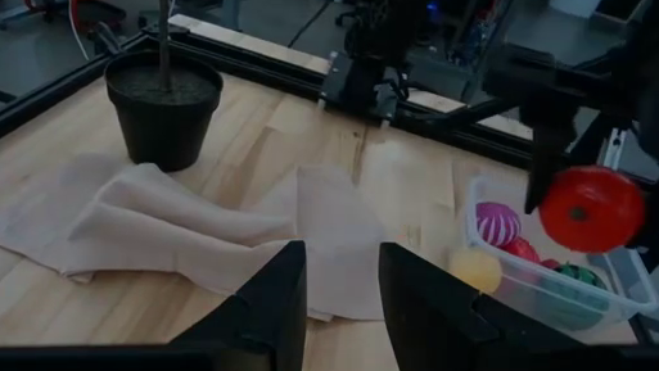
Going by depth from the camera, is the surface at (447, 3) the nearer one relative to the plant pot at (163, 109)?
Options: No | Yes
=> No
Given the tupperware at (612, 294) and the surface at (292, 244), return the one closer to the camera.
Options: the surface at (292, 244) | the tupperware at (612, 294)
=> the surface at (292, 244)
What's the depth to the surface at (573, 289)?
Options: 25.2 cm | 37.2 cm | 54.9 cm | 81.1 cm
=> 37.2 cm
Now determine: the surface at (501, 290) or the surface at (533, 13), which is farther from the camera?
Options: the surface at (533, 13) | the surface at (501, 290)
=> the surface at (533, 13)
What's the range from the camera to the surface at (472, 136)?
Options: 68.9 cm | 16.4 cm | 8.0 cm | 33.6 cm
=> 68.9 cm
